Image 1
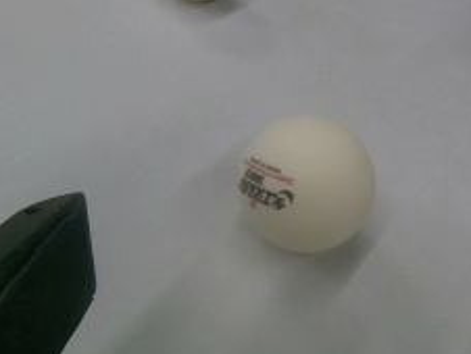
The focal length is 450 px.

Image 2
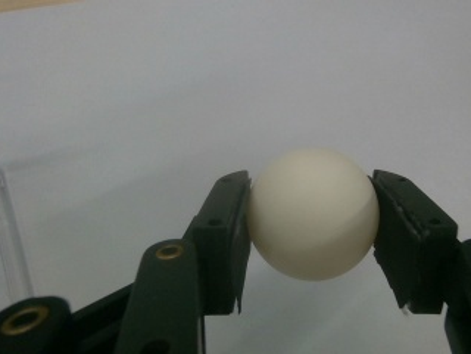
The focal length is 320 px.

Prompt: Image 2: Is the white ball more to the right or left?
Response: right

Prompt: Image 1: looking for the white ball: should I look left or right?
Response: right

